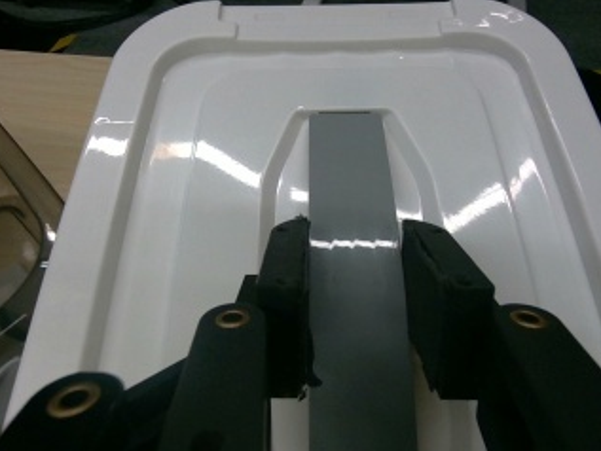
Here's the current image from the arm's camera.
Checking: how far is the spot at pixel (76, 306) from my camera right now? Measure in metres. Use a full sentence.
From where the picture was taken, the spot at pixel (76, 306) is about 0.122 m away.
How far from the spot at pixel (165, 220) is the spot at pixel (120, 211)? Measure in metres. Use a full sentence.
The segment joining the spot at pixel (120, 211) and the spot at pixel (165, 220) has a length of 0.017 m.
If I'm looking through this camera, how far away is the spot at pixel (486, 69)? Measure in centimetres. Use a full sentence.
The spot at pixel (486, 69) has a depth from the camera of 18.0 cm.
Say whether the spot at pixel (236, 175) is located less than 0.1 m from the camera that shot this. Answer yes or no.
No
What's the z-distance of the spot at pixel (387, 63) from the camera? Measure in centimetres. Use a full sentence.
The spot at pixel (387, 63) appears at a camera distance of 18.3 cm.
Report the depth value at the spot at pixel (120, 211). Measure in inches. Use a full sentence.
The spot at pixel (120, 211) has a depth from the camera of 6.1 in.
